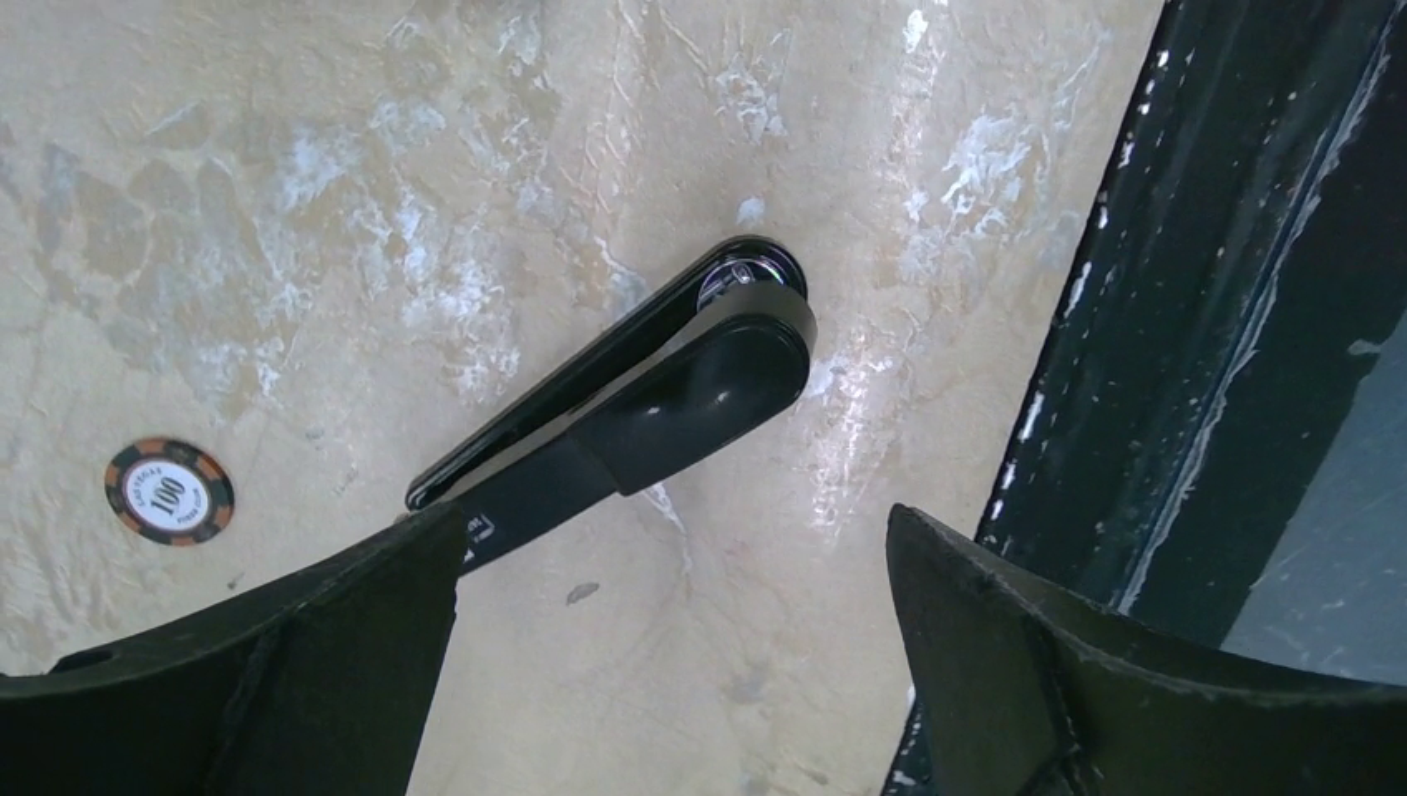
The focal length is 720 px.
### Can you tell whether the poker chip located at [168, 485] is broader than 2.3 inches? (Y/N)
N

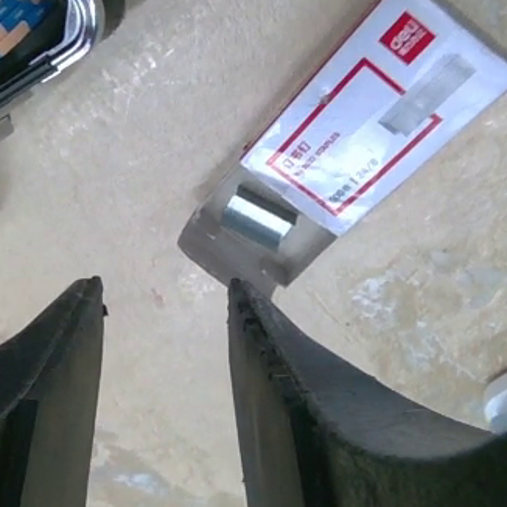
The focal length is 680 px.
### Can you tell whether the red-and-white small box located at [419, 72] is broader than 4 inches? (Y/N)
N

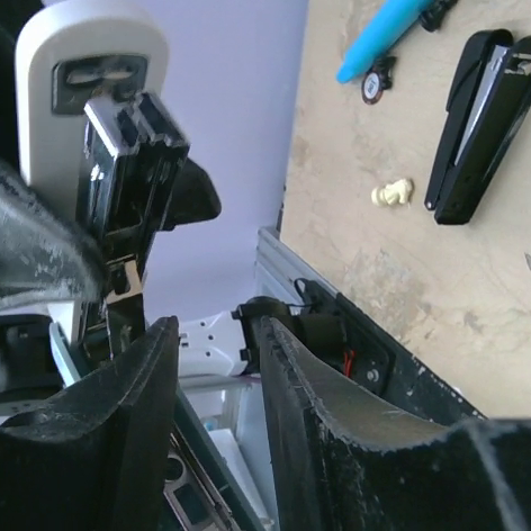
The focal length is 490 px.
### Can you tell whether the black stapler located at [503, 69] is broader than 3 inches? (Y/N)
N

